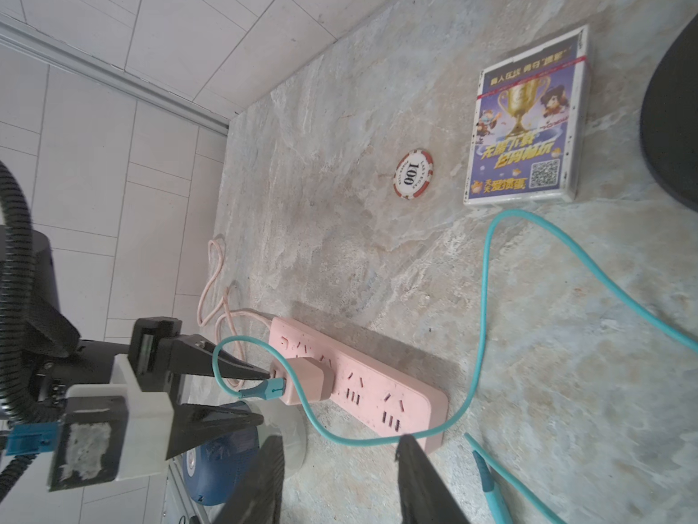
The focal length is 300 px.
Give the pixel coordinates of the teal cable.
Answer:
(482, 293)

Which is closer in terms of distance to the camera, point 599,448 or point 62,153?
point 599,448

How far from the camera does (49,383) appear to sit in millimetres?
216

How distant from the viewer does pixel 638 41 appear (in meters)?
0.178

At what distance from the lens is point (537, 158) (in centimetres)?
18.8

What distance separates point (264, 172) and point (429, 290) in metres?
0.372

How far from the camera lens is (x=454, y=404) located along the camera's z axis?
8.77 inches

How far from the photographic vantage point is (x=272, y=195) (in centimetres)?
48.1

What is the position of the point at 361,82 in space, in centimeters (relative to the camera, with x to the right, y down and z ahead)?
(1.2, -18.8, 35.2)

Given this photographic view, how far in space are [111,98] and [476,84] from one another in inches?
27.94

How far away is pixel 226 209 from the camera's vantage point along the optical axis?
62.6 cm

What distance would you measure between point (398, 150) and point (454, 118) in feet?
0.189

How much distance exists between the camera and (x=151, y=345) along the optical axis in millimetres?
233

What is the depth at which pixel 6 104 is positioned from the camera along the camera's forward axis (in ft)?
1.713

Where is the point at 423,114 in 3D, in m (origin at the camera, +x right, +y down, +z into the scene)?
(0.066, -0.122, 0.280)

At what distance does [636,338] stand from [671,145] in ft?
0.288

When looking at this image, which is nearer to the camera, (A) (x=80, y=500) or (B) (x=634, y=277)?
(B) (x=634, y=277)
